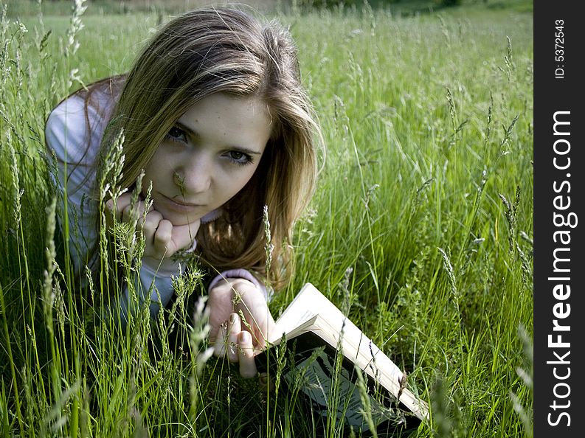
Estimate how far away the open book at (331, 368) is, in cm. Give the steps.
Opposite edges: (288, 305), (417, 426)
Real size ≈ 15.6 cm
Size in the image = √((417 − 288)² + (426 − 305)²) = 177 px
Focal length ≈ 890 px
Depth = focal length × real size ÷ size in the image = 890 × 15.6 ÷ 177 = 78.4 cm
